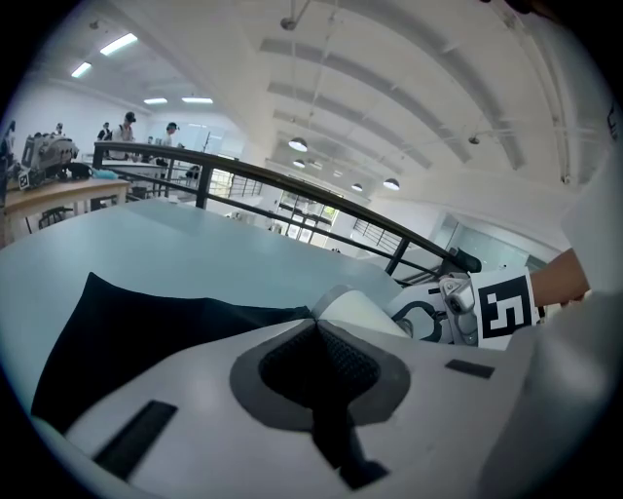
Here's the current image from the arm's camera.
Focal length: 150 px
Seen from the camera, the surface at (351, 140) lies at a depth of 4.59 metres.
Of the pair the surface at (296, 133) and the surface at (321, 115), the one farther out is the surface at (296, 133).
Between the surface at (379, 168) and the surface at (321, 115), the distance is 3.21 metres.
